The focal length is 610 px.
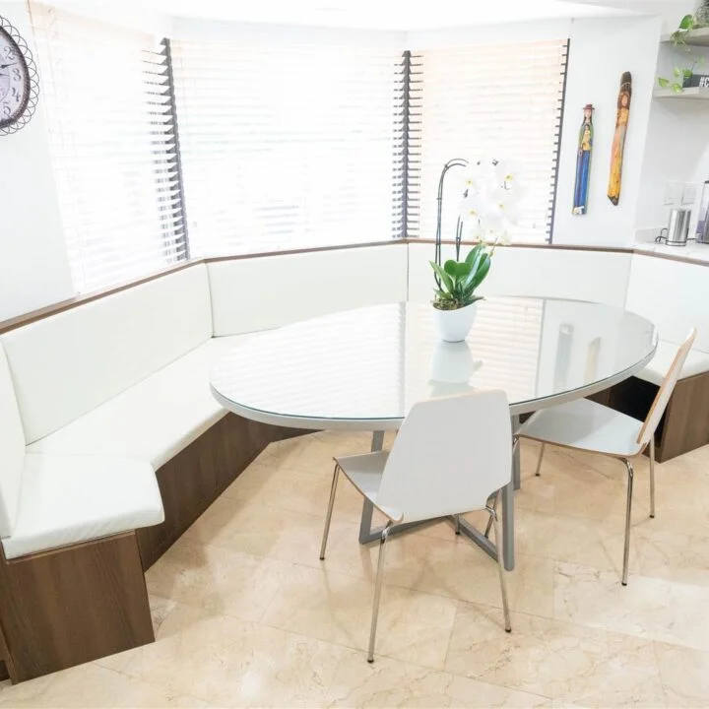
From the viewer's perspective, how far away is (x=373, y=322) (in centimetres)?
260

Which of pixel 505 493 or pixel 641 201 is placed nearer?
pixel 505 493

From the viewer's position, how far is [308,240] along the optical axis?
3955 millimetres

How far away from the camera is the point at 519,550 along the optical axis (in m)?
2.31

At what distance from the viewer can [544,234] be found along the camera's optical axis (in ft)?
12.7

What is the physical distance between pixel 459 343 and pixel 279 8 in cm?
201

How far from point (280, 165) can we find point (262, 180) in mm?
145

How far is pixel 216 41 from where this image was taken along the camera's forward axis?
3330mm

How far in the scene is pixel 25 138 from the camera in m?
2.34

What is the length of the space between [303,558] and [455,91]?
293 centimetres

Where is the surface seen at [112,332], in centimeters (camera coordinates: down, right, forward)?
(-9, -102, 257)

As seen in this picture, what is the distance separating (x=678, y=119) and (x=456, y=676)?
10.6ft

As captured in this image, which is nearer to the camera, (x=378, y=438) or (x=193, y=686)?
(x=193, y=686)

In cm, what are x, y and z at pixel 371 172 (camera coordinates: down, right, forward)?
(-119, 11, 397)

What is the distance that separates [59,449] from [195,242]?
1.77 meters

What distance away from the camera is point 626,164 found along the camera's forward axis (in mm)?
3471

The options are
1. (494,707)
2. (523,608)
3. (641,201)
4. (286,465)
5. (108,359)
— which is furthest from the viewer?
(641,201)

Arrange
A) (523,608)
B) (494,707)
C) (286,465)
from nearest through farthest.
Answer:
(494,707), (523,608), (286,465)

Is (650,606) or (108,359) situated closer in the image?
(650,606)

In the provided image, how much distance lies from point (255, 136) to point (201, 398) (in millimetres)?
1785

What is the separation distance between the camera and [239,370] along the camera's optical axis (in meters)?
2.08

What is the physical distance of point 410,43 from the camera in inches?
147

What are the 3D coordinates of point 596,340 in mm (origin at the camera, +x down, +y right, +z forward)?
(-55, 934, 2346)
